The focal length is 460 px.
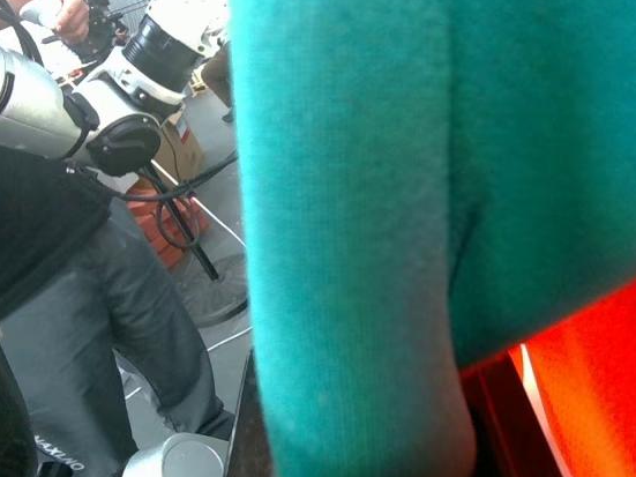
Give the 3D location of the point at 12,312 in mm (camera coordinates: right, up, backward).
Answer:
(-403, -97, -600)

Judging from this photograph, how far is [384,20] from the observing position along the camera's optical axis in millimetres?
46

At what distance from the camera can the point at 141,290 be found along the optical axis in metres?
0.779

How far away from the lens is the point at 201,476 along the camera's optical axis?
1.325ft

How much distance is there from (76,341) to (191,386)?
31.6 cm

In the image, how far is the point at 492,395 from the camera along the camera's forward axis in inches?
2.56

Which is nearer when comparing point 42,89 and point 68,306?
point 42,89

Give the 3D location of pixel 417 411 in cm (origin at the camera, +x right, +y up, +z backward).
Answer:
(1.2, -2.0, -5.3)

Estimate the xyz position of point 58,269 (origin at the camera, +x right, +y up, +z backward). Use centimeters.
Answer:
(-36.6, -4.4, -64.1)

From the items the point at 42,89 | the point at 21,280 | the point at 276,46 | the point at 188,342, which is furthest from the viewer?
the point at 188,342

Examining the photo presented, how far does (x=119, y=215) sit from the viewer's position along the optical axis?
75.5 centimetres

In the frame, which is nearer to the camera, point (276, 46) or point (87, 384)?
point (276, 46)

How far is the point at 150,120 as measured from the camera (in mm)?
364

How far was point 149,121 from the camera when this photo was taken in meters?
0.363

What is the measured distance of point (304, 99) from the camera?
0.154 ft

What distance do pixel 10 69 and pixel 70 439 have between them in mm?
596

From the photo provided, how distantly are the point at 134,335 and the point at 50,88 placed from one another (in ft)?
1.895

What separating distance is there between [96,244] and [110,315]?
0.131 meters

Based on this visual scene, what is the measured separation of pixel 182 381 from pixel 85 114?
69.7cm

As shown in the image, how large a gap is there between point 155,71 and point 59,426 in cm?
57.4

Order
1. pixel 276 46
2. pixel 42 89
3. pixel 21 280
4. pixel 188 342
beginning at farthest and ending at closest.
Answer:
pixel 188 342 > pixel 21 280 > pixel 42 89 > pixel 276 46

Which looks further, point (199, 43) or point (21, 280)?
point (21, 280)

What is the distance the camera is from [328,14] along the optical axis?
1.77 inches
